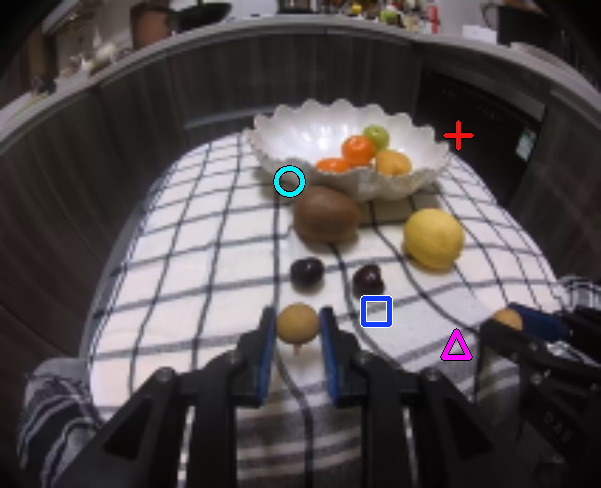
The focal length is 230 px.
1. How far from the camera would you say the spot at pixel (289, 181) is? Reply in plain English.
The spot at pixel (289, 181) sits 10.2 in from the camera.
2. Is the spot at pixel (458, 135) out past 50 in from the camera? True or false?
false
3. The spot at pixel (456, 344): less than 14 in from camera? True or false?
true
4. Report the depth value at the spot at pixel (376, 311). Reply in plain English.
Along the camera's viewing axis, the spot at pixel (376, 311) is 6.9 in out.
